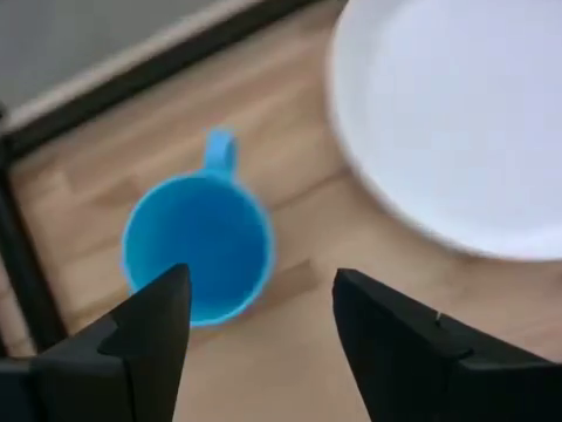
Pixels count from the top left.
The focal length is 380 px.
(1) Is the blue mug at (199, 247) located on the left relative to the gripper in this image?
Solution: yep
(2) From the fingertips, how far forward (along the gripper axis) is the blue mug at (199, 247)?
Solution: 6.8 inches more.
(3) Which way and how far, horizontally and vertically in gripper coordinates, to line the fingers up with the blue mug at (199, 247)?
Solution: Shift 1.3 inches left and 2.7 inches down.
